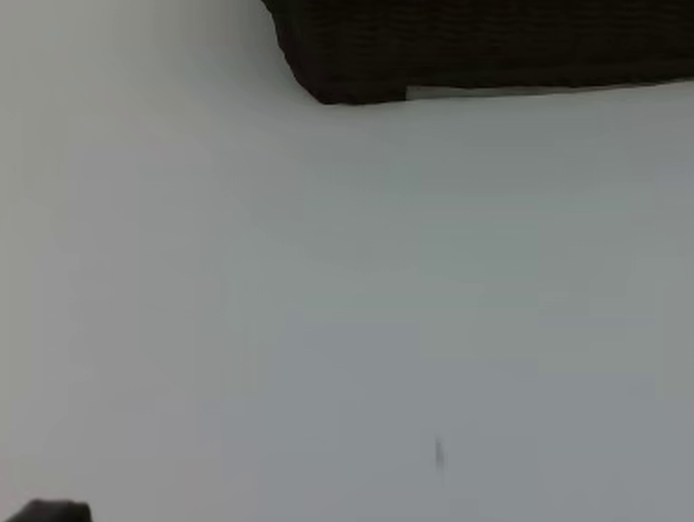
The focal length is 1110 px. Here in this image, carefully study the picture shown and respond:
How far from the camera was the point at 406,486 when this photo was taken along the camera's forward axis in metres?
0.408

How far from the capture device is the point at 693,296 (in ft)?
1.521

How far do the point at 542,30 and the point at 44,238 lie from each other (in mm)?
237

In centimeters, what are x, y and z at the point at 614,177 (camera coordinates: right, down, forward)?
(12.4, -3.9, 50.8)

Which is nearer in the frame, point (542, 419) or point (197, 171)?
point (542, 419)

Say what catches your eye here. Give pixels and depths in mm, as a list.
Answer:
- brown basket (531,4): 487 mm

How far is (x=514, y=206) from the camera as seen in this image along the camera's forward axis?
1.629 feet

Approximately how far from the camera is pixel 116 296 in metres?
0.466

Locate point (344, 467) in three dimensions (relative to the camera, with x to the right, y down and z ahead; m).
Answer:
(-0.001, 0.076, 0.413)

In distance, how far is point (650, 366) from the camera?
441 mm

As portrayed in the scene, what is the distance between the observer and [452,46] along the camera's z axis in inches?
20.00

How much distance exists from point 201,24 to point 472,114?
0.150m

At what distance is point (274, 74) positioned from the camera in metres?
0.554

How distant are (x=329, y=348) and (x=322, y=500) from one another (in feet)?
0.221

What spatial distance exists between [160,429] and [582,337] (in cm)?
17.1

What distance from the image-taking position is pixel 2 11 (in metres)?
0.582

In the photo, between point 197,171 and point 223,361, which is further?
point 197,171

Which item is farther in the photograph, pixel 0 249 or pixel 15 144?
pixel 15 144
